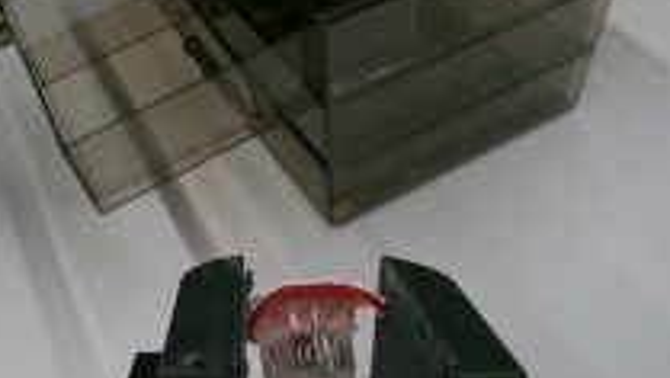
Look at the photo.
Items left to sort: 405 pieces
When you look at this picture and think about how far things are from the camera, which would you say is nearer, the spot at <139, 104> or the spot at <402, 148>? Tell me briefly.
It's the spot at <402, 148>.
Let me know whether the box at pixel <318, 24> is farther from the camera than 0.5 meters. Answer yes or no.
no
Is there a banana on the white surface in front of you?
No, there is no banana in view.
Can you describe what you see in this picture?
A smoky see-through plastic box with its side panel or lid swung open sits on a white surface, and in front of it two dark gripper fingers are on either side of a small clear item with a red edge.
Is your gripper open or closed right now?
Your gripper is open at least partway, with a gap between its fingers where a small item sits.
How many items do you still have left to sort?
405 pieces
